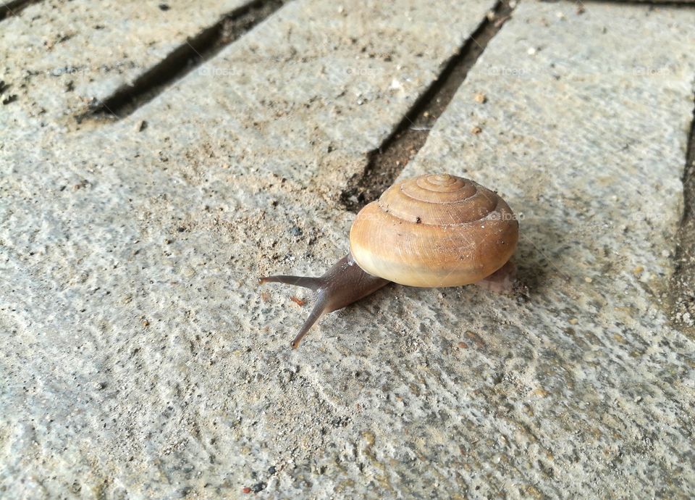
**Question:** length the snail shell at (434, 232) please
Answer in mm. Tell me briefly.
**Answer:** I'd put the snail shell at (434, 232) at 27 mm.

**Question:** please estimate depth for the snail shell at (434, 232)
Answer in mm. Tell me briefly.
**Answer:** 127 mm or so.

